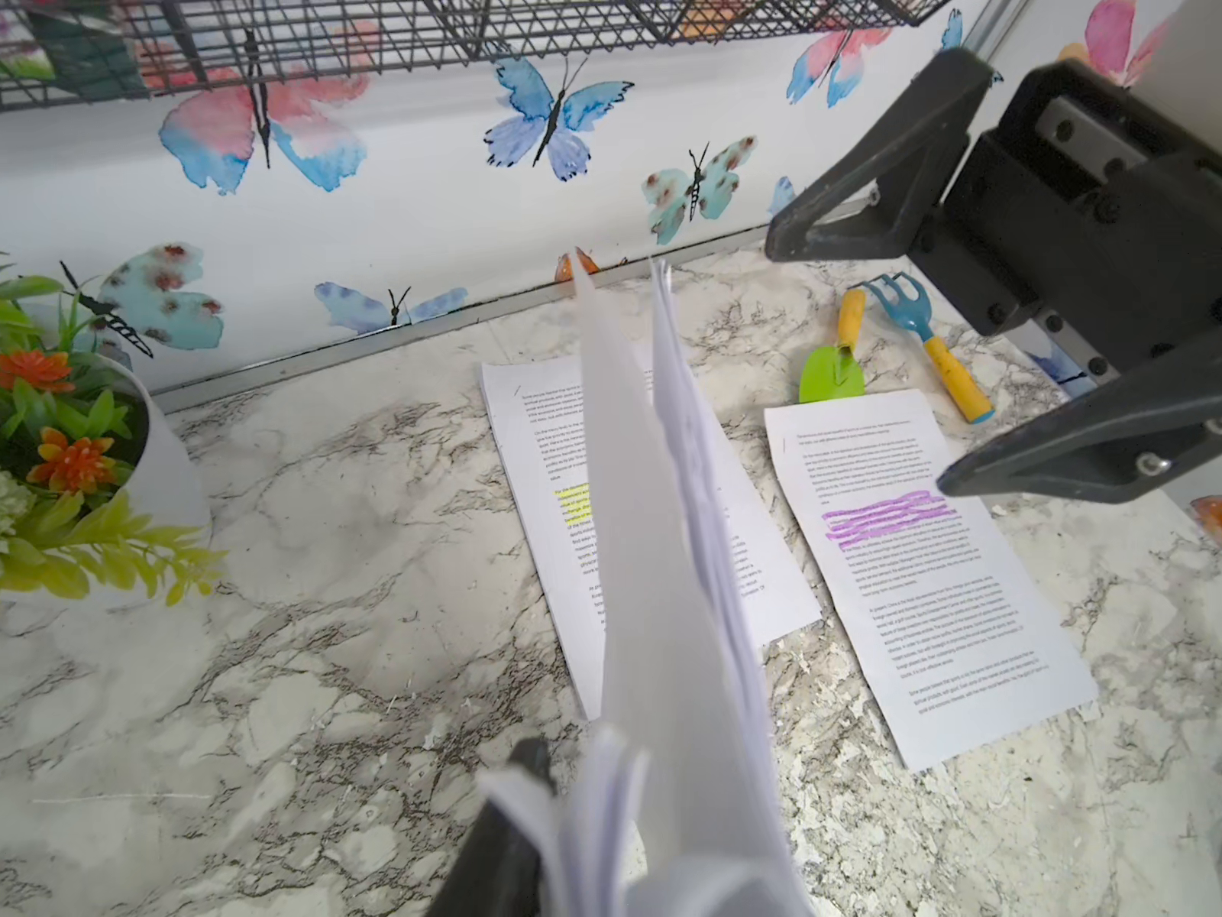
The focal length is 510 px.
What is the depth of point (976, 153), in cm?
17.4
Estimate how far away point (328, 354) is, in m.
0.46
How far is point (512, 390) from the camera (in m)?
0.48
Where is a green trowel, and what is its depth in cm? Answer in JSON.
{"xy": [832, 377], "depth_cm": 52.7}
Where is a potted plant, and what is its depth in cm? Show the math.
Pixel: (27, 472)
Endpoints: (29, 277), (42, 595)
Apparent span = sqrt((42 - 29)^2 + (595 - 277)^2) = 318 px
Physical span ≈ 14.1 cm
Distance from the camera = focal length * physical span / apparent span = 510 * 14.1 / 318 = 22.6 cm
